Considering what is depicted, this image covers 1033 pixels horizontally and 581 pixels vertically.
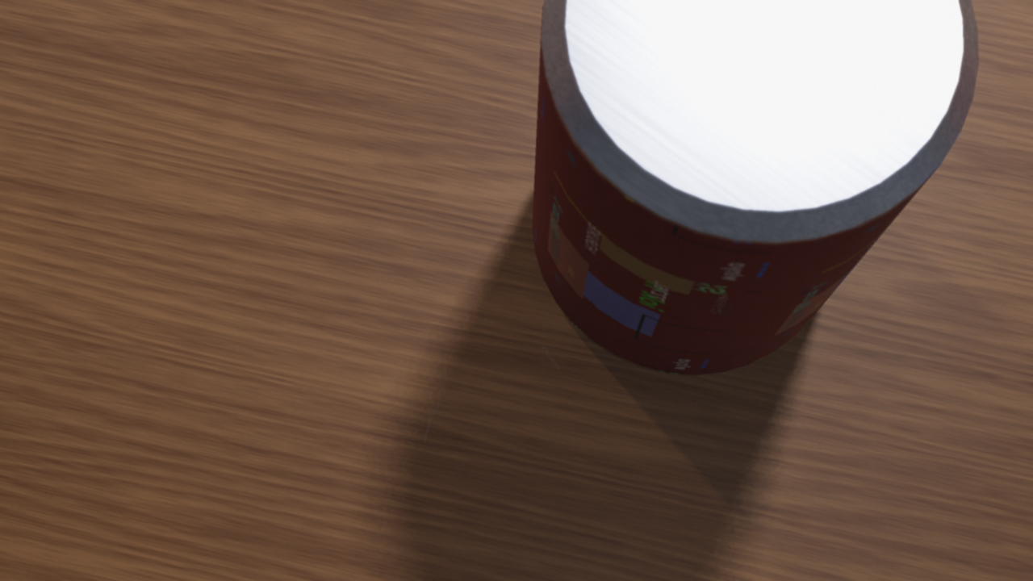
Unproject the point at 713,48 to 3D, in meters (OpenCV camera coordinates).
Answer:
(0.032, -0.040, 0.226)

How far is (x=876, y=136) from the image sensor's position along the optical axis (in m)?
0.221

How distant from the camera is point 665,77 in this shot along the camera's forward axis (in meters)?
0.224

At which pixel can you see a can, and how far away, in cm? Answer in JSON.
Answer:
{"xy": [732, 160], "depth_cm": 22.0}

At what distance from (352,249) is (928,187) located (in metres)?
0.142

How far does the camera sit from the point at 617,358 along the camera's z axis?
1.063ft

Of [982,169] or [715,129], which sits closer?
[715,129]

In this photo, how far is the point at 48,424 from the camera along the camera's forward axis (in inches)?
12.58

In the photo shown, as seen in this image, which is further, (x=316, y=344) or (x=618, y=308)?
(x=316, y=344)

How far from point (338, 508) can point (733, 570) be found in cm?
9.2

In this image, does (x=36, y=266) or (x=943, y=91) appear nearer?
(x=943, y=91)

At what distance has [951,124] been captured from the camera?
0.224 meters

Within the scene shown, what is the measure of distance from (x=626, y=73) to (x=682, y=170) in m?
0.019

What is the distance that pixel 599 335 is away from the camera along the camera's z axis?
31.1cm

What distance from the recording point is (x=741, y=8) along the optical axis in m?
0.228

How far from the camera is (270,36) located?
34.7cm

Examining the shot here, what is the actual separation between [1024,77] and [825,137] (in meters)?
0.148

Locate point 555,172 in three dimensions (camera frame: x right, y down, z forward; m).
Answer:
(0.007, -0.022, 0.252)
